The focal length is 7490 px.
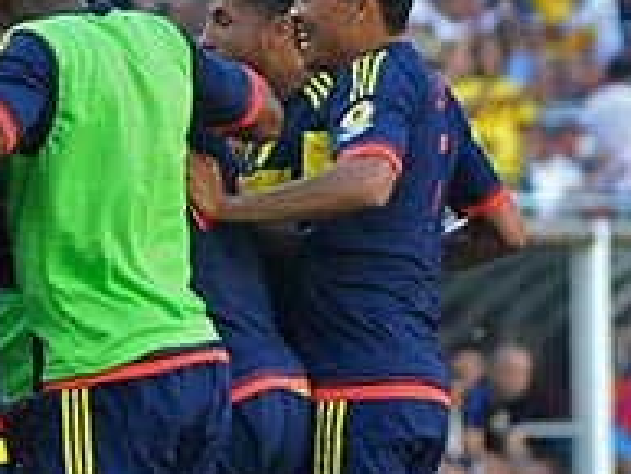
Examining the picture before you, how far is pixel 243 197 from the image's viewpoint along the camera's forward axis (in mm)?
19221

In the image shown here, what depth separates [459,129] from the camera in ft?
67.3

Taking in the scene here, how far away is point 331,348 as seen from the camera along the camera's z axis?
19.9m

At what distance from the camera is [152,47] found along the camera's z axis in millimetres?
18095

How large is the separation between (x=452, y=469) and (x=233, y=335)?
26.3 meters

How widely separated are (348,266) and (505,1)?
120 feet

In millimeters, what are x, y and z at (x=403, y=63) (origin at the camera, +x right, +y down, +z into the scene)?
(234, -459, 19873)

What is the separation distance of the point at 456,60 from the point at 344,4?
1205 inches

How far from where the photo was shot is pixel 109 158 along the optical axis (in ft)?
58.2

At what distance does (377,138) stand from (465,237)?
2.08m

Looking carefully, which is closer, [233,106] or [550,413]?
[233,106]

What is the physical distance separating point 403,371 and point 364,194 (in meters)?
0.80

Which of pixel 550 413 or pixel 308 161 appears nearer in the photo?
pixel 308 161

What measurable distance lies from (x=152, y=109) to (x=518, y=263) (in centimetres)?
2953

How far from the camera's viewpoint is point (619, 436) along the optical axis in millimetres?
48384

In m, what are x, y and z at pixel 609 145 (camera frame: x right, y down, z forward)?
(2.06, -0.64, 52.59)

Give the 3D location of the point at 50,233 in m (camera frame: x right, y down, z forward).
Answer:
(-0.63, -0.01, 17.77)

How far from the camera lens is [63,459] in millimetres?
17612

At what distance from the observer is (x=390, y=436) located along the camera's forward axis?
19676 mm

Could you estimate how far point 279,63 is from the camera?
810 inches

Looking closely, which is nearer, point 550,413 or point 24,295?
point 24,295
